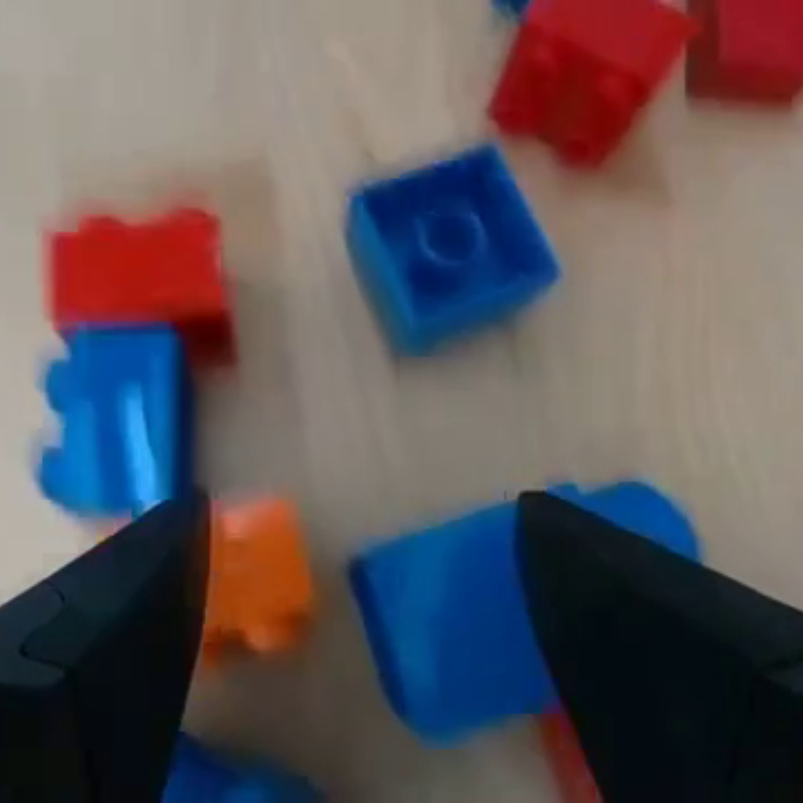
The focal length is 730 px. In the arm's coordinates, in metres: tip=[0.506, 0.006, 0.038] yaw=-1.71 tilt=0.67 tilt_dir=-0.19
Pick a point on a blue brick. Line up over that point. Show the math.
Blue brick: at (471, 607)
Spot straight below the gripper: (342, 562)
Error right in the image ≈ 0.018 m
Error up in the image ≈ -0.011 m
Image right, in the arm's axes = (cos(yaw), sin(yaw)) = (cos(-1.71), sin(-1.71)) = (-0.139, -0.990)
Image up, in the arm's axes = (-sin(yaw), cos(yaw)) = (0.990, -0.139)
Move = error right × image right + error up × image up = 0.018 × (-0.139, -0.990) + (-0.011) × (0.990, -0.139) = (-0.013, -0.016) m
Target = tip + move = (0.506, 0.006) + (-0.013, -0.016) = (0.493, -0.010) m
Length of the move = √((-0.013)² + (-0.016)²) = 0.021 m
Already lined up (within 0.02 m)? 0.021 ≥ 0.02, so no
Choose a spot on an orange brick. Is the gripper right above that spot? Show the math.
Orange brick: at (253, 567)
Spot straight below the gripper: (342, 562)
Error right in the image ≈ -0.017 m
Error up in the image ≈ -0.004 m
Image right, in the arm's axes = (cos(yaw), sin(yaw)) = (cos(-1.71), sin(-1.71)) = (-0.139, -0.990)
Image up, in the arm's axes = (-sin(yaw), cos(yaw)) = (0.990, -0.139)
Move = error right × image right + error up × image up = -0.017 × (-0.139, -0.990) + (-0.004) × (0.990, -0.139) = (-0.002, 0.017) m
Target = tip + move = (0.506, 0.006) + (-0.002, 0.017) = (0.504, 0.023) m
Length of the move = √((-0.002)² + 0.017²) = 0.017 m
Lined up (within 0.02 m)? 0.017 < 0.02, so yes
